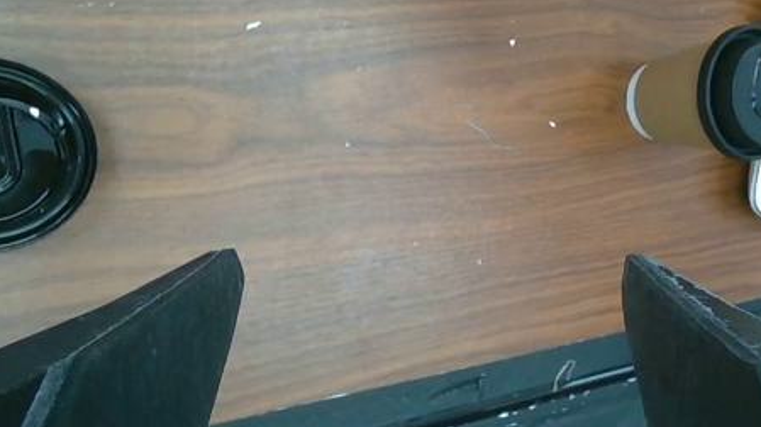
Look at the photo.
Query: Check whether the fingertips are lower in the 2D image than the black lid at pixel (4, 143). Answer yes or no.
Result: yes
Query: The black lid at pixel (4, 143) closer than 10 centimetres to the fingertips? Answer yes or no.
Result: no
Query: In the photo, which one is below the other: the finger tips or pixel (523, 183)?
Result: the finger tips
